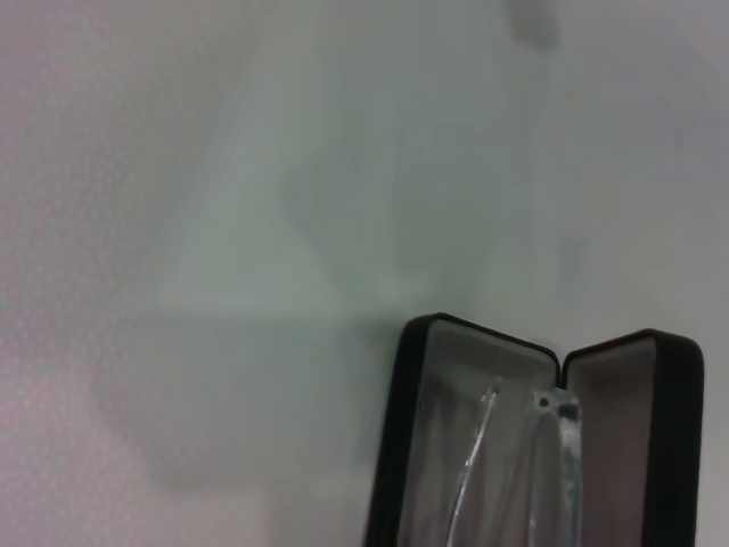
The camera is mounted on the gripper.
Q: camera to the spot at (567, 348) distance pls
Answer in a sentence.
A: The spot at (567, 348) appears at a camera distance of 29 cm.
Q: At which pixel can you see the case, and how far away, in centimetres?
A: (399, 457), 23 cm
